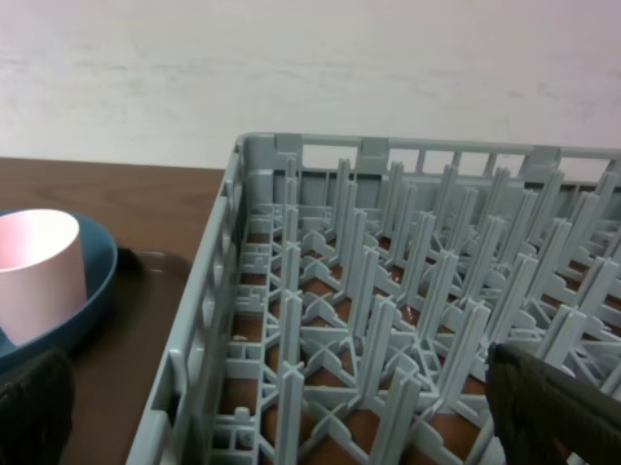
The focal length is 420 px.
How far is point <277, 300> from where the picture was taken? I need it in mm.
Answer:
By my estimate, point <277, 300> is 365 mm from the camera.
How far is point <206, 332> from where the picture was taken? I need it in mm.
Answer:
By my estimate, point <206, 332> is 235 mm from the camera.
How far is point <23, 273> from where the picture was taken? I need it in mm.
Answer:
By my estimate, point <23, 273> is 240 mm from the camera.
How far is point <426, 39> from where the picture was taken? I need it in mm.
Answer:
By my estimate, point <426, 39> is 519 mm from the camera.
